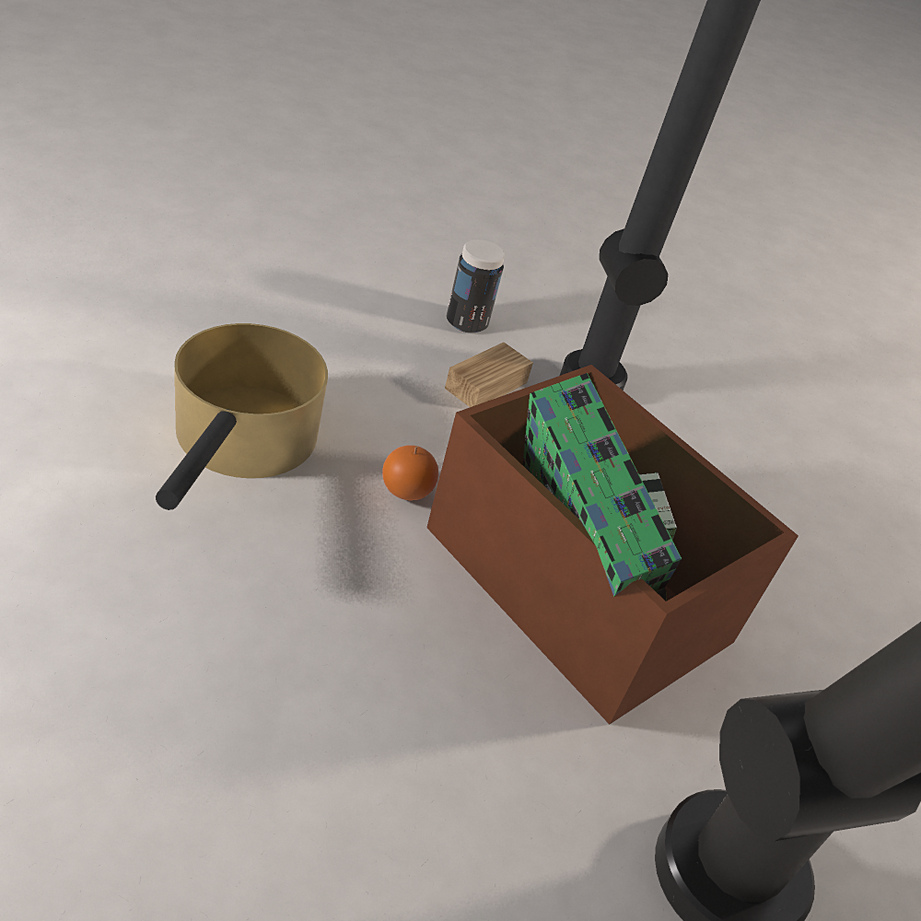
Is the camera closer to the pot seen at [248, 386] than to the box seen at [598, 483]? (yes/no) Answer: No
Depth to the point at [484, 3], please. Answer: 258.7 centimeters
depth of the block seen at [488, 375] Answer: 131.4 centimeters
